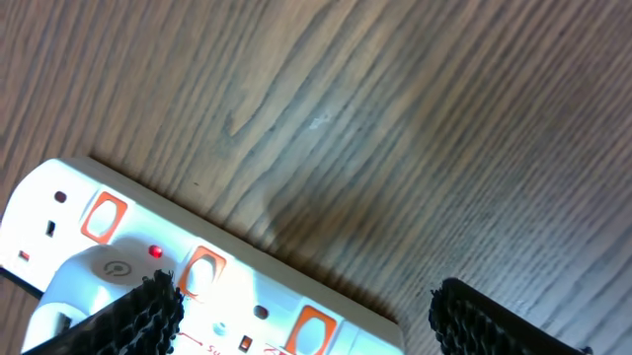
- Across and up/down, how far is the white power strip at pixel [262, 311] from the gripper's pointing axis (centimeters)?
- 2.1 cm left / 3.7 cm down
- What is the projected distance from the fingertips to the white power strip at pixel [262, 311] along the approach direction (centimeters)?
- about 2.7 cm
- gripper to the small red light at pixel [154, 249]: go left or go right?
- left
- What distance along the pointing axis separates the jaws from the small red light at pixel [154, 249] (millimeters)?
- about 43 mm
